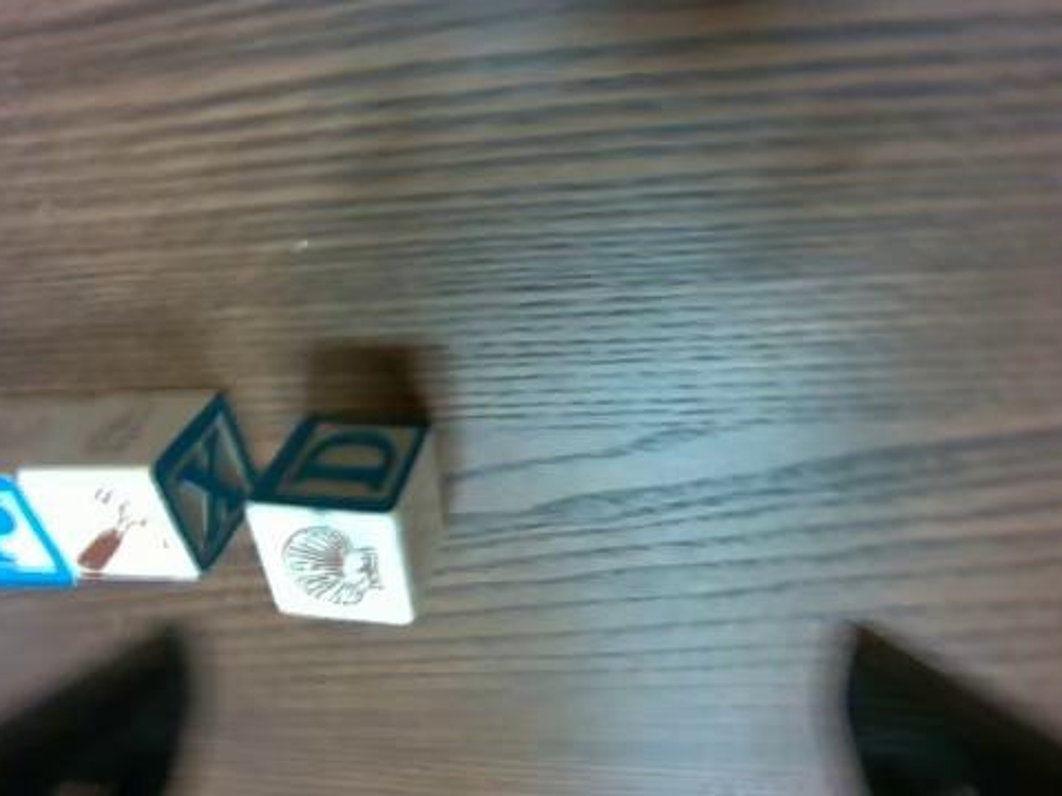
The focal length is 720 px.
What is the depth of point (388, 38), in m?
0.114
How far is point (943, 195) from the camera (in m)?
0.114
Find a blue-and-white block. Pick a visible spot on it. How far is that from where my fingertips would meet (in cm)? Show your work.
Where the fingertips would meet: pixel (512, 658), depth ≈ 9.5 cm
Blue-and-white block: pixel (89, 487), depth ≈ 13.9 cm
Ahead = object depth - fingertip depth = 13.9 - 9.5 = 4.4 cm
Right of the fingertips ≈ -8.3 cm
Down from the fingertips ≈ -1.7 cm
Straight-line distance = sqrt(ahead^2 + right^2 + down^2) = sqrt(4.4^2 + (-8.3)^2 + (-1.7)^2) = 9.5 cm
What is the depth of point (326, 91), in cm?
12.0
